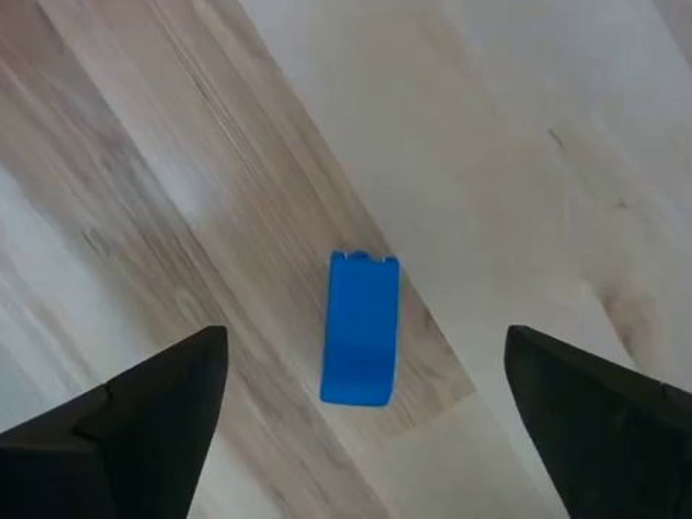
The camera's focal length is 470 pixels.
Give the depth of the small blue stapler at (x=364, y=330) relative to the camera. (Unit: millimeters)
Close to 115 mm.

Estimate depth: point (x=80, y=103). (Unit: millimeters)
Close to 120 mm.

How far is point (x=578, y=244) to the small blue stapler at (x=364, y=330), in millimeters?
About 68 mm.

